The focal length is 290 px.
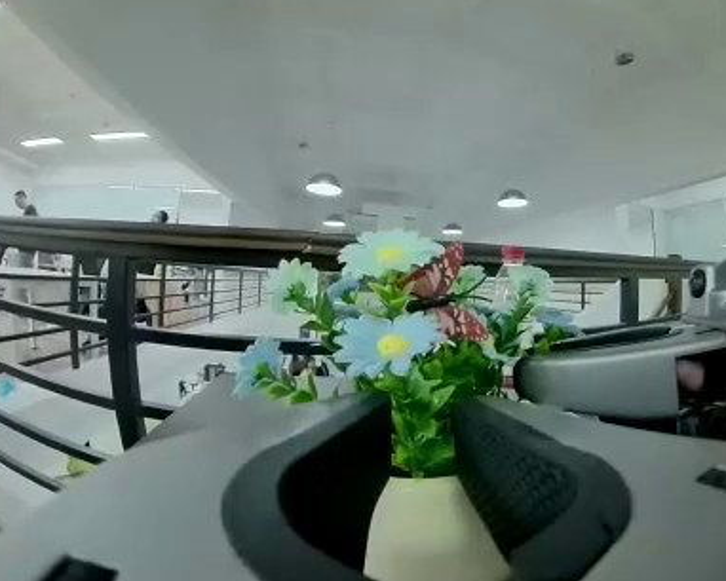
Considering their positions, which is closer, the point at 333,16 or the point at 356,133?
the point at 333,16

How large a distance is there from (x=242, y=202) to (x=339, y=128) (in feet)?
7.075

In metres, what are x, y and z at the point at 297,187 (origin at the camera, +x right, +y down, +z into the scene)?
(-1.692, -2.513, 6.965)

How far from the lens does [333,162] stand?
18.286 ft

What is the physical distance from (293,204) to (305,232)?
22.697ft

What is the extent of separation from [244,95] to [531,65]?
12.397 feet

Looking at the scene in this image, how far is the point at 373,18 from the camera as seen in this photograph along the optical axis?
88.10 inches

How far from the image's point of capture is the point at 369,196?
727.8 cm

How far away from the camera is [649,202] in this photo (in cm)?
348.3

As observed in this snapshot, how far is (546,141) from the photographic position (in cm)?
379.3

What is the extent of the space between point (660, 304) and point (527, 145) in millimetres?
3513

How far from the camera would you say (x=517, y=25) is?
191.2cm

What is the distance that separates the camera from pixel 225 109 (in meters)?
3.205

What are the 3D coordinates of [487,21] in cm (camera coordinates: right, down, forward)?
(111.8, -274.6, 198.3)

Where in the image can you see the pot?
(430, 534)

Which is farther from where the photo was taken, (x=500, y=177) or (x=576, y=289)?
(x=500, y=177)

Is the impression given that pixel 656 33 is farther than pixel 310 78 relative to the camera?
No

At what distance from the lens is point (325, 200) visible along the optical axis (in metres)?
6.942
